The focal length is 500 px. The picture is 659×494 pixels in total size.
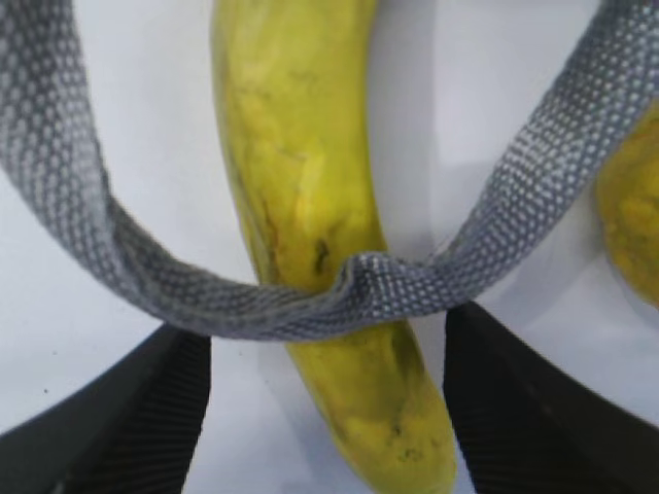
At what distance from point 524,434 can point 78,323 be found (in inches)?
5.14

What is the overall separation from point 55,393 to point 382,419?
10.5cm

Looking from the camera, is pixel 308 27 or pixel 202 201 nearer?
pixel 308 27

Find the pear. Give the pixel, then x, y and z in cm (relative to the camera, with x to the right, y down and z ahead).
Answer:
(633, 216), at (7.2, -0.3, 12.2)

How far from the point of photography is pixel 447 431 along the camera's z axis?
5.25 inches

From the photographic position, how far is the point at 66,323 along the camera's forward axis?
154mm

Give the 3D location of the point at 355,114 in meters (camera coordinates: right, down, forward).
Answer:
(0.005, -0.024, 0.106)

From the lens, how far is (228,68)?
3.85 inches

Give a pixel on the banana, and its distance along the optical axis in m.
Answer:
(300, 154), 0.101 m

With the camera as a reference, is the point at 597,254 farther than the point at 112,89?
Yes

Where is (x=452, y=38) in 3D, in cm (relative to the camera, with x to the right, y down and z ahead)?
(3.4, -5.3, 14.3)

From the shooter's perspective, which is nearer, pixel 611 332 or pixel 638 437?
pixel 638 437

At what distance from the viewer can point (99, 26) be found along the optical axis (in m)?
0.132

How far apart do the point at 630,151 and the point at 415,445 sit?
3.55 inches

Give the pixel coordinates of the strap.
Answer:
[339,292]

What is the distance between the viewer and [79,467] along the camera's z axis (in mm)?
60

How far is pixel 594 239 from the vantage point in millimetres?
175

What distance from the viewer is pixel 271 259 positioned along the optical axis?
106mm

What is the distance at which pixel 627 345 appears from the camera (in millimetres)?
191

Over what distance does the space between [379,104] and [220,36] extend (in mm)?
63
